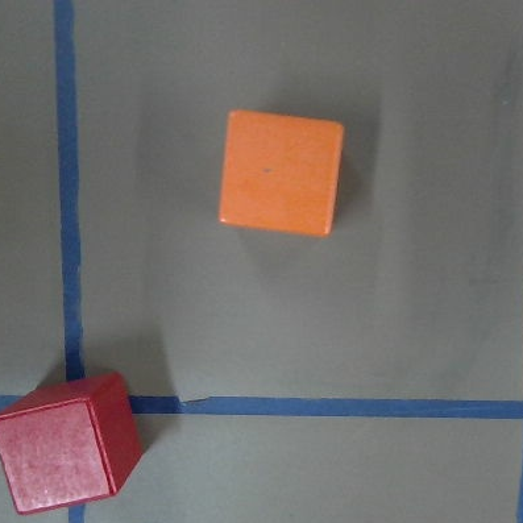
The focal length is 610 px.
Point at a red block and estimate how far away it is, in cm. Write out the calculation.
Location: (67, 440)
Edges: (1, 461), (135, 426)
Apparent size = √((135 - 1)² + (461 - 426)²) = 138 px
True size ≈ 6.4 cm
Distance from the camera = focal length · true size / apparent size = 610 · 6.4 / 138 = 28.3 cm
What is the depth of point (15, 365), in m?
0.324
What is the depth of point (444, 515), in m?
0.336
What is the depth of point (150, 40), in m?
0.301
